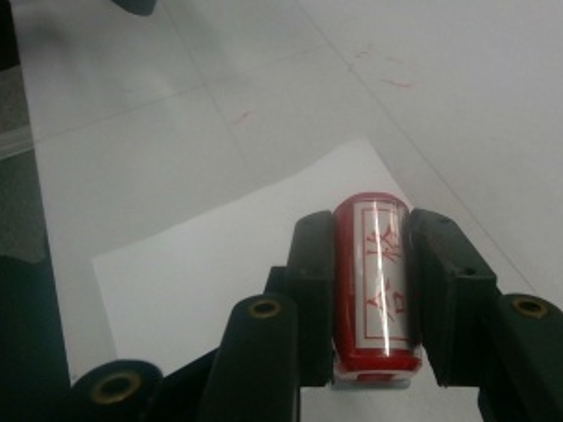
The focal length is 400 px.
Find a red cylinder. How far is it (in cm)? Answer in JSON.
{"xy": [376, 337], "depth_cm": 8.7}
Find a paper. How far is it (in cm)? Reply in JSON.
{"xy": [175, 280], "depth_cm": 18.9}
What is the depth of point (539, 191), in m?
0.216
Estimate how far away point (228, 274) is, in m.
0.191
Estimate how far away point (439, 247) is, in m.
0.085
